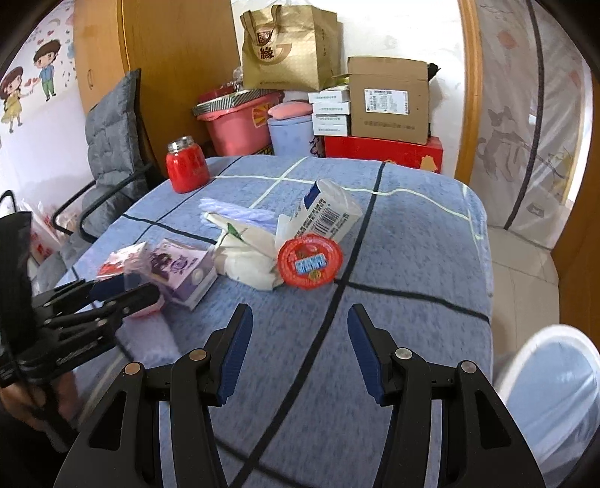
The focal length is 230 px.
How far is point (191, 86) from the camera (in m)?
0.643
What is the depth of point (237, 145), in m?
0.759
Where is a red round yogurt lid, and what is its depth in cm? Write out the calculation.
Pixel: (309, 261)
Opposite edges: (279, 272), (340, 250)
Span in the image = sqrt((340 - 279)^2 + (272 - 250)^2) = 65 px
Actual span: about 4.8 cm
Depth = focal length * actual span / span in the image = 230 * 4.8 / 65 = 17.0 cm
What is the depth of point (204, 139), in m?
0.801
